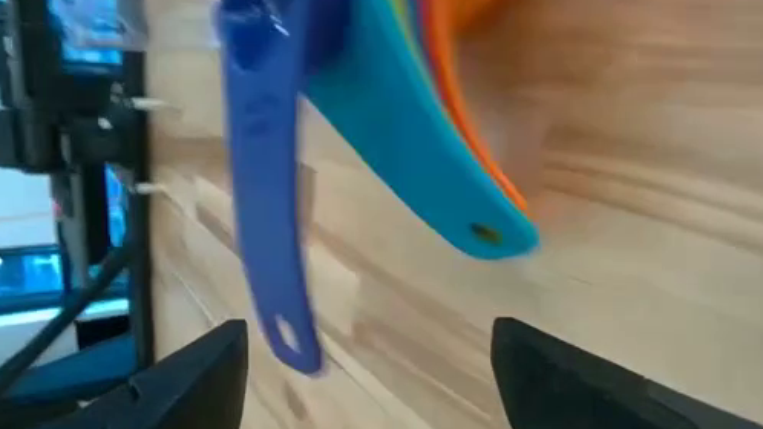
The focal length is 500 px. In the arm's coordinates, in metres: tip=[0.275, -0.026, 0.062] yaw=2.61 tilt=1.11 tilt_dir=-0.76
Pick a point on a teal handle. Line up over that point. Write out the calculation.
Teal handle: at (443, 176)
Where the gripper would land: (585, 302)
Offset right in the picture ≈ -0.013 m
Offset up in the picture ≈ 0.035 m
Picture right, in the arm's axes = (cos(yaw), sin(yaw)) = (cos(2.61), sin(2.61)) = (-0.862, 0.507)
Picture up, in the arm's axes = (-sin(yaw), cos(yaw)) = (-0.507, -0.862)
Move = offset right * picture right + offset up * picture up = -0.013 * (-0.862, 0.507) + 0.035 * (-0.507, -0.862) = (-0.007, -0.037) m
Goal = tip + move = (0.275, -0.026) + (-0.007, -0.037) = (0.268, -0.063) m
Distance to move = sqrt((-0.007)^2 + (-0.037)^2) = 0.038 m
Lined up already (within 0.02 m)? 0.038 >= 0.02, so no
